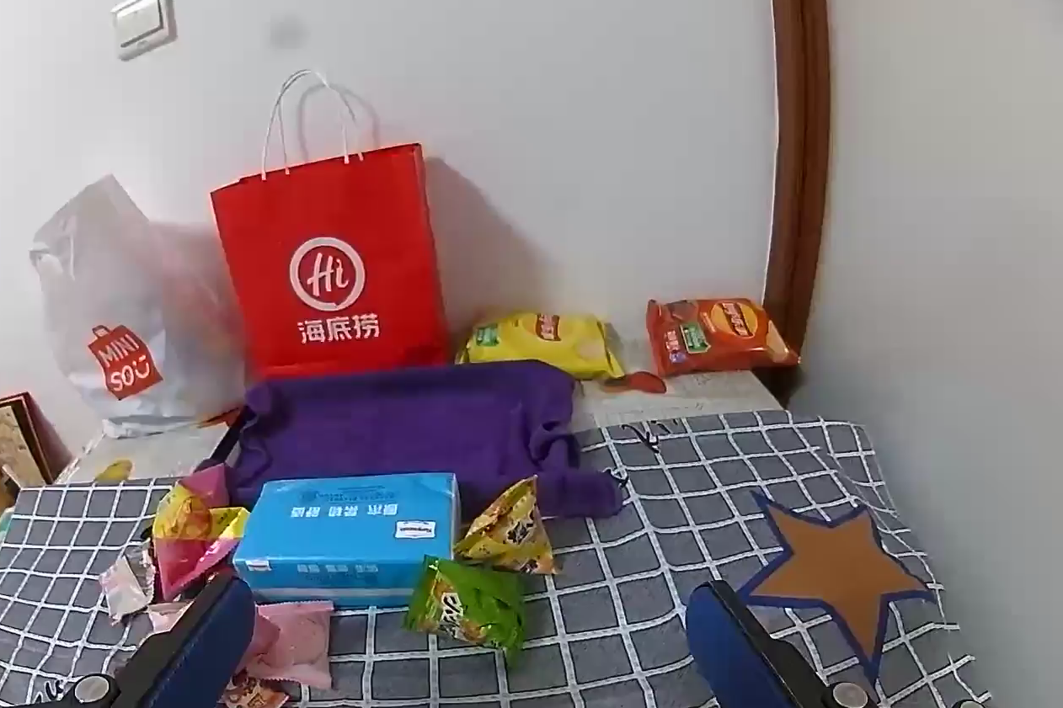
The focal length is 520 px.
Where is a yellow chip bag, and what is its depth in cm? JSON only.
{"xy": [574, 344], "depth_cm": 59.2}
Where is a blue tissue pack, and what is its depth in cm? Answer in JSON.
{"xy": [349, 542], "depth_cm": 33.2}
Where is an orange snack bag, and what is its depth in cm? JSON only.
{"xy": [713, 332], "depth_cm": 58.8}
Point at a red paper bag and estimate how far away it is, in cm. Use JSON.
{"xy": [330, 249], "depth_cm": 50.6}
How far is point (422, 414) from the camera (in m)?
0.551
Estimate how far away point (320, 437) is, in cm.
53.3
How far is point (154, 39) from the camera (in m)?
0.410
